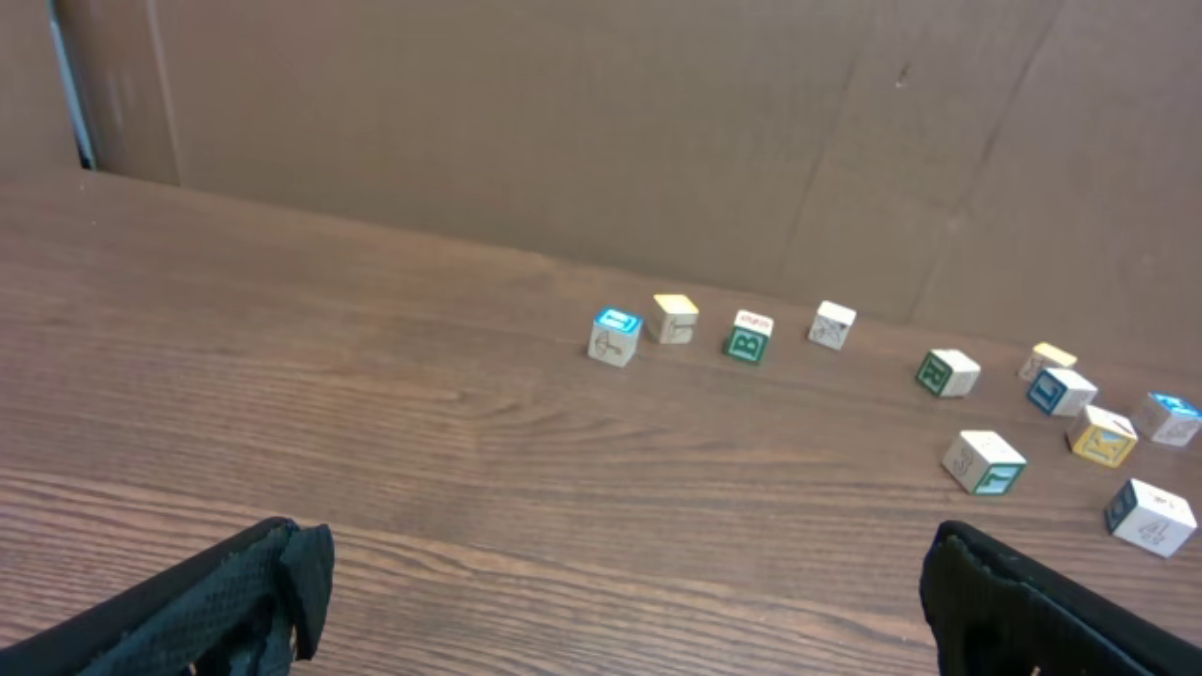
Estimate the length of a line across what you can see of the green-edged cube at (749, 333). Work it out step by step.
True span ≈ 3.9 cm
Endpoints: (741, 359), (756, 315)
Apparent span = √((756 − 741)² + (359 − 315)²) = 46 px
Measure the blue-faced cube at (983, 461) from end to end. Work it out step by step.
True span ≈ 4.1 cm
Endpoints: (962, 486), (1003, 440)
Apparent span = √((1003 − 962)² + (486 − 440)²) = 62 px
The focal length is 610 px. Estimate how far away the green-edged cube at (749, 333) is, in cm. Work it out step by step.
Depth = focal length × true span / apparent span = 610 × 3.9 / 46 = 51.7 cm
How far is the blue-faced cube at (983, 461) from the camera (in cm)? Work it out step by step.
Depth = focal length × true span / apparent span = 610 × 4.1 / 62 = 40.3 cm
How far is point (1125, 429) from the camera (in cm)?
45.3
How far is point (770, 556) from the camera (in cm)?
32.7
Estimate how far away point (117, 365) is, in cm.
36.9
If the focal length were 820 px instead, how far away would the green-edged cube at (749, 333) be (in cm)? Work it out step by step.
Depth = focal length × true span / apparent span = 820 × 3.9 / 46 = 69.5 cm
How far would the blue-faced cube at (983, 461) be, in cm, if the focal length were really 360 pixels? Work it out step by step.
Depth = focal length × true span / apparent span = 360 × 4.1 / 62 = 23.8 cm
